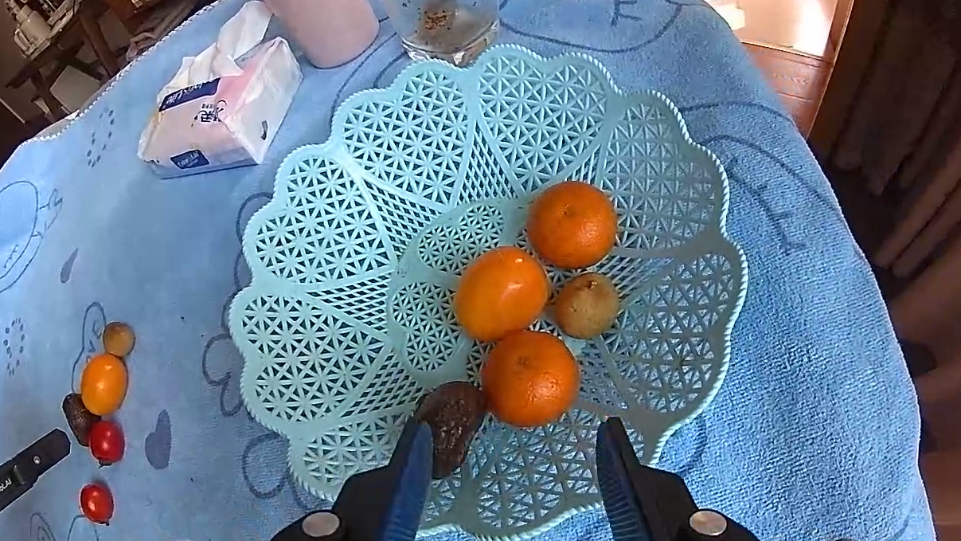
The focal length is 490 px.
What does the tan fruit at (587, 303) measure across in inches? No need to be exact. Digits only. -> 1
